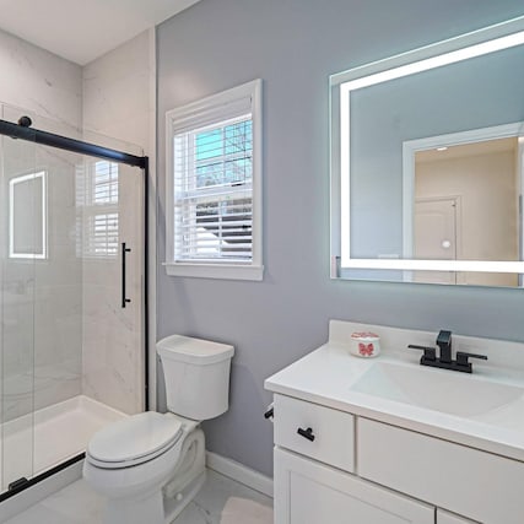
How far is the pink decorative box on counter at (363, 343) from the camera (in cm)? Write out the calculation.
Edge pixels: (350, 344), (379, 344)
Real span ~ 11.4 cm
Span in pixels = 379 - 350 = 29 px
Focal length ~ 340 px
Distance = focal length * real span / span in pixels = 340 * 11.4 / 29 = 133.7 cm
